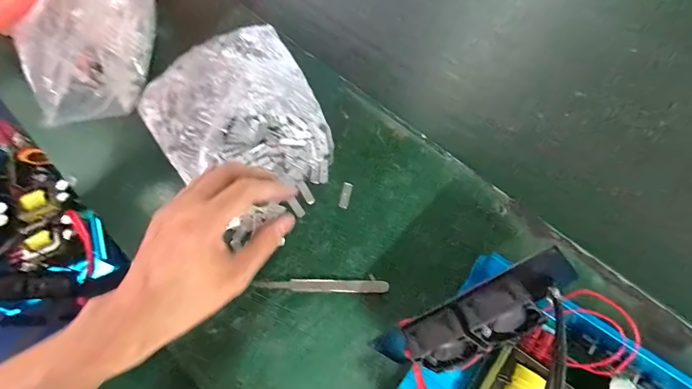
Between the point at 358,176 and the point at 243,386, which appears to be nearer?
the point at 243,386

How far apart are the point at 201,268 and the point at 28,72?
0.288 metres

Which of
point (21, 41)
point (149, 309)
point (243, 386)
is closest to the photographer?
point (149, 309)

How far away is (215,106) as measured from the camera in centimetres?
35.2

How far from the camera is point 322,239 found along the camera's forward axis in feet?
1.072

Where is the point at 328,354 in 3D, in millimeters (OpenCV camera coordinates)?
(-14, 135, 290)

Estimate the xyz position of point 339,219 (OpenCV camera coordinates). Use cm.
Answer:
(-0.6, 2.4, 33.1)

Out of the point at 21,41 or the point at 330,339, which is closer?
the point at 330,339

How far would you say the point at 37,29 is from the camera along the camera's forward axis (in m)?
0.321

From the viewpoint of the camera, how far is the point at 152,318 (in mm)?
225

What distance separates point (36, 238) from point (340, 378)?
433 millimetres

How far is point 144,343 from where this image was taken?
0.228m

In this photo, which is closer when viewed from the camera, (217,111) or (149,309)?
(149,309)

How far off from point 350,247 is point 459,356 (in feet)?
0.420

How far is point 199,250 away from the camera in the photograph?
224 mm

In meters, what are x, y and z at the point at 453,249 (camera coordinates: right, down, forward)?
(0.097, 0.050, 0.313)

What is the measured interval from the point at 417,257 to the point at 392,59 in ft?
3.626

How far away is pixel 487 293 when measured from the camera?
0.213 metres

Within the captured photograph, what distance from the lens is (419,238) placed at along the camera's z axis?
1.049ft

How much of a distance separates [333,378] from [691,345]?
0.281m

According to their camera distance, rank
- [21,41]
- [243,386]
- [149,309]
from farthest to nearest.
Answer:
[21,41] > [243,386] > [149,309]

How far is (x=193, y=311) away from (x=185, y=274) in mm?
30

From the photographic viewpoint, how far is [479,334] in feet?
0.694
